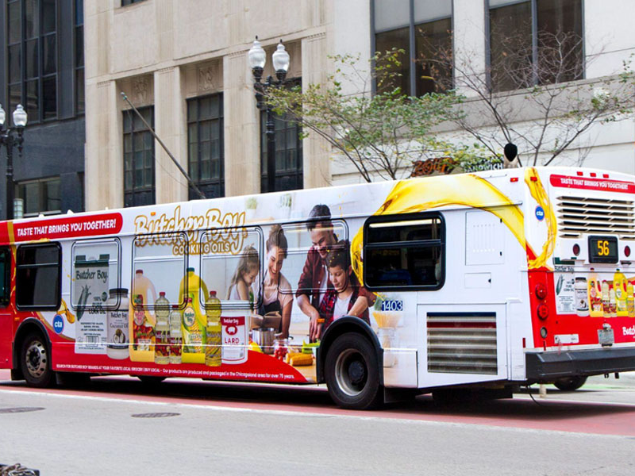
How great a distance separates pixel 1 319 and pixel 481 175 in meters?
10.9

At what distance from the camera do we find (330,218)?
544 inches

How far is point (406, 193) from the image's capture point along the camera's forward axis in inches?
509

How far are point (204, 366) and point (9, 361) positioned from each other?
5.43 m

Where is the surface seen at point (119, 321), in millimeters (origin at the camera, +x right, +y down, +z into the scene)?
(-3392, 1434, 16919)

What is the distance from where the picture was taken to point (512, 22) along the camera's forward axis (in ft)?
82.1

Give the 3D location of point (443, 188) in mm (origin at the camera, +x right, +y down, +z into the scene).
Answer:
(1590, -627, 12549)

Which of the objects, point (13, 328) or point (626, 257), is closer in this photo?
point (626, 257)

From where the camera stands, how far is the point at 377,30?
28.0 m

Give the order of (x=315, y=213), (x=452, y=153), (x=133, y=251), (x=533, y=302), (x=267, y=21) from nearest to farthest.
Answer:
(x=533, y=302)
(x=315, y=213)
(x=133, y=251)
(x=452, y=153)
(x=267, y=21)

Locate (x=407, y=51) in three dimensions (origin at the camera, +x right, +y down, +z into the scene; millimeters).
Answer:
(2466, -5096, 27166)

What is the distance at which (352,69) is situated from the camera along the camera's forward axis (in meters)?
27.9

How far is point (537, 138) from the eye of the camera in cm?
2379

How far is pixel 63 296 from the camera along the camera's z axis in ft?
58.8

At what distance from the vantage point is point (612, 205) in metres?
12.9

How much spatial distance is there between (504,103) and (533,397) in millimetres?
11472

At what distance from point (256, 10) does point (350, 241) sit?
773 inches

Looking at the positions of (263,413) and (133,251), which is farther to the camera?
(133,251)

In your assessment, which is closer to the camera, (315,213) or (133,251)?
(315,213)

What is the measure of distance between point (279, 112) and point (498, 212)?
11.3m

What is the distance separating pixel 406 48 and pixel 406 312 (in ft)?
51.7

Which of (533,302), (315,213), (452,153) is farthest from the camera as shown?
(452,153)

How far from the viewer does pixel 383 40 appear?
27.8 metres
